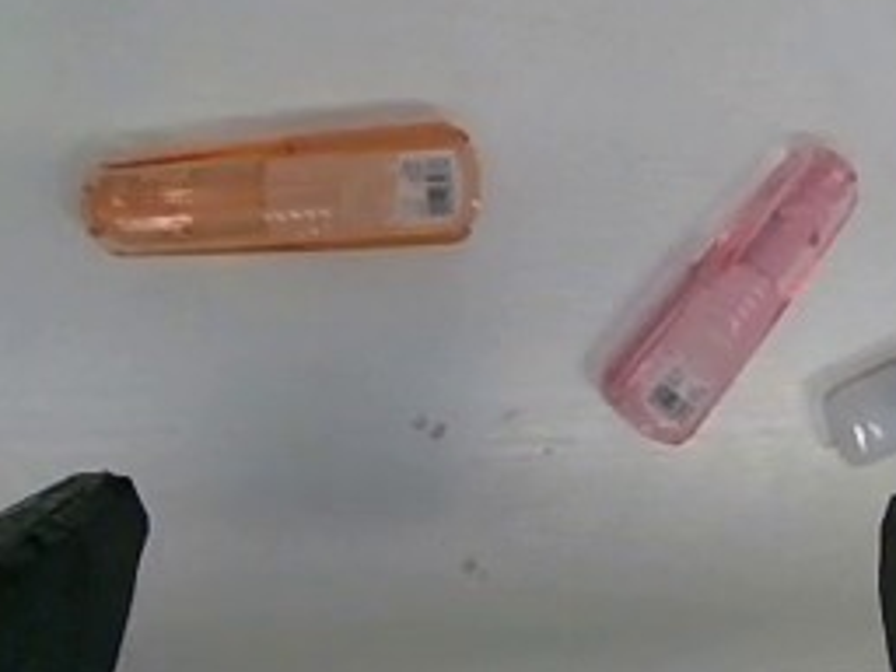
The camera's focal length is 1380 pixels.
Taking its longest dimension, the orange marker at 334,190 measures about 8 centimeters.
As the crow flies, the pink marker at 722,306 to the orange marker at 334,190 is 10 centimeters.
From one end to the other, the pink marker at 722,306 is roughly 8 centimeters.
